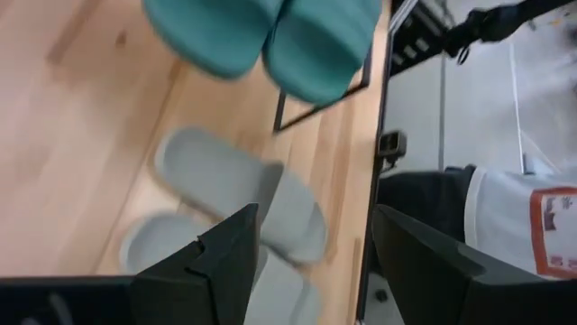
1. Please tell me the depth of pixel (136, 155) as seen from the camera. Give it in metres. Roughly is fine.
Somewhere near 0.33 m.
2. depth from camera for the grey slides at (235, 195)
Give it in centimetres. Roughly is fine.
It's 37 cm away.
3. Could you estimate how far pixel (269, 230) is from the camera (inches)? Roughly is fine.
Roughly 14 in.
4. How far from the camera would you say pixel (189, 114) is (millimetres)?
About 374 mm from the camera.
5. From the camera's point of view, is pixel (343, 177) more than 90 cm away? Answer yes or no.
No
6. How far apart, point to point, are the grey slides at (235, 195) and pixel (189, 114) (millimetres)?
Somewhere around 120 mm.
